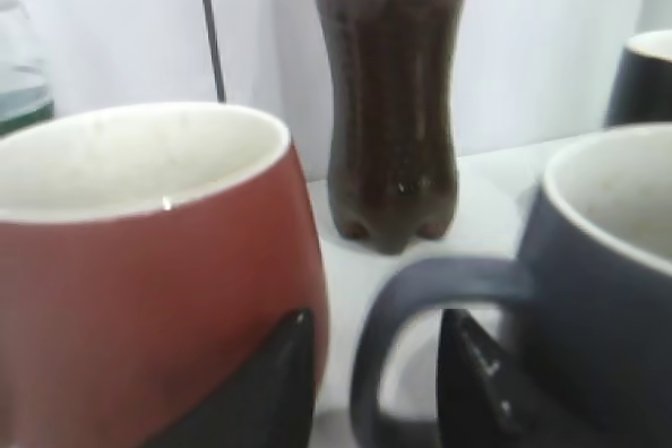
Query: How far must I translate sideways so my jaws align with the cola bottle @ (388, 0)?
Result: Right 0.006 metres
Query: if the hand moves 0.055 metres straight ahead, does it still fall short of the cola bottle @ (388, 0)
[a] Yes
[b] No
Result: [a]
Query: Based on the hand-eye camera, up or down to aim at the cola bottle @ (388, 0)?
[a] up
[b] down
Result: [a]
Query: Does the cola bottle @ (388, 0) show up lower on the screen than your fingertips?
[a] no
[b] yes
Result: [a]
